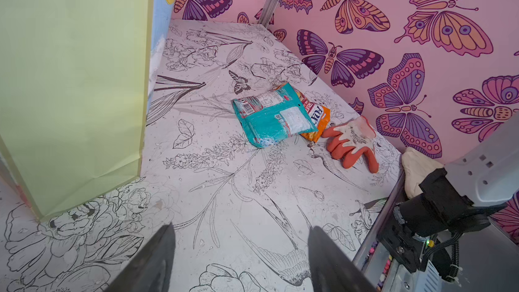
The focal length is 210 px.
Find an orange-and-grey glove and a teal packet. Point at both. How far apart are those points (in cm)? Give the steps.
Orange-and-grey glove: at (351, 143), depth ≈ 52.0 cm
Teal packet: at (271, 114), depth ≈ 45.6 cm
Difference in the image plane ≈ 22.2 cm
Depth difference = 52.0 − 45.6 = 6.4 cm
Distance = √(difference in the image plane² + depth difference²) = √(22.2² + 6.4²) = 23.1 cm
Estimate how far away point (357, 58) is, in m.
0.709
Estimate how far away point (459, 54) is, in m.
0.535
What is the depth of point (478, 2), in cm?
49.5
